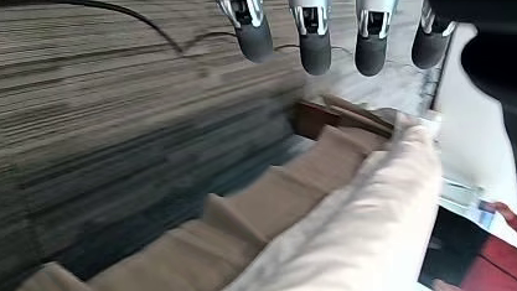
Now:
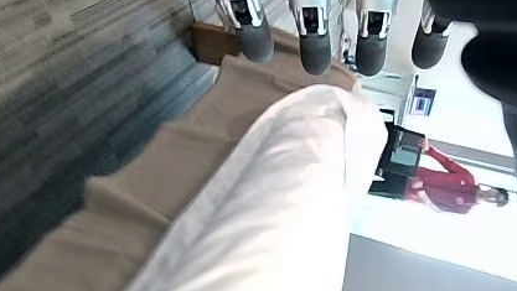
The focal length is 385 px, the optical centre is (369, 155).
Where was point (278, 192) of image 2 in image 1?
[361, 237]
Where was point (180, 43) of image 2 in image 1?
[285, 116]
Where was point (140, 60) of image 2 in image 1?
[255, 120]
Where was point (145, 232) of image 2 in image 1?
[245, 246]
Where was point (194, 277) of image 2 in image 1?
[285, 289]
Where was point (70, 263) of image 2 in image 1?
[182, 257]
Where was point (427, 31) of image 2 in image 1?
on the gripper
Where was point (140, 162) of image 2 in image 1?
[249, 191]
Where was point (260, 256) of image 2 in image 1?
[341, 288]
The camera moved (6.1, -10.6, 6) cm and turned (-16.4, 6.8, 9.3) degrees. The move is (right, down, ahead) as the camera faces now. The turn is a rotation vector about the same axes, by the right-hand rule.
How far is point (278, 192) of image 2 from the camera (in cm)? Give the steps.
Same point in image 1: (361, 237)
Lens distortion: small
Corrected for the turn = (361, 237) rotated by (16.4, -6.8, -9.3) degrees = (320, 130)
Shift in y = 130 − 192 = -62 px
Pixels from centre = 130 − 155 = -25 px
Depth = (focal length × move down − pixels from centre × move ahead) ÷ shift = (385 × (-10.6) − (-25) × 6) ÷ (-62) = (-4081 − (-150)) ÷ (-62) = -3931 ÷ (-62) = 63.4 cm
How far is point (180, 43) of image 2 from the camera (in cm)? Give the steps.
Same point in image 1: (285, 116)
Lens distortion: small
Corrected for the turn = (285, 116) rotated by (16.4, -6.8, -9.3) degrees = (212, 15)
Shift in x = 212 − 180 = 32 px
Pixels from centre = 212 − 369 = -157 px
Depth = (focal length × move right − pixels from centre × move ahead) ÷ shift = (385 × 6.1 − (-157) × 6) ÷ 32 = (2348.5 − (-942)) ÷ 32 = 3290.5 ÷ 32 = 102.8 cm
